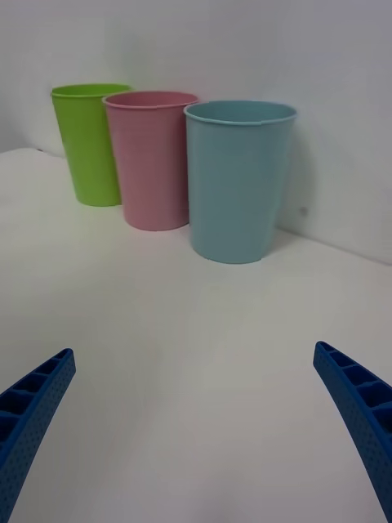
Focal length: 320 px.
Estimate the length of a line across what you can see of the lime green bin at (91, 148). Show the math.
Real span ≈ 26.9 cm
Opposite edges: (91, 83), (91, 205)
Apparent span = 205 - 83 = 122 px
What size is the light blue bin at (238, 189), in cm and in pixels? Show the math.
Real span ≈ 26.5 cm
Opposite edges: (240, 100), (240, 263)
Apparent span = 263 - 100 = 163 px
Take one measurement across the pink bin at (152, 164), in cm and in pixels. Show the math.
Real span ≈ 26.4 cm
Opposite edges: (151, 91), (151, 230)
Apparent span = 230 - 91 = 139 px
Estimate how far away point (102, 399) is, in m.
0.34
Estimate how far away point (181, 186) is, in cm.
58.2
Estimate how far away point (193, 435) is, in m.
0.31
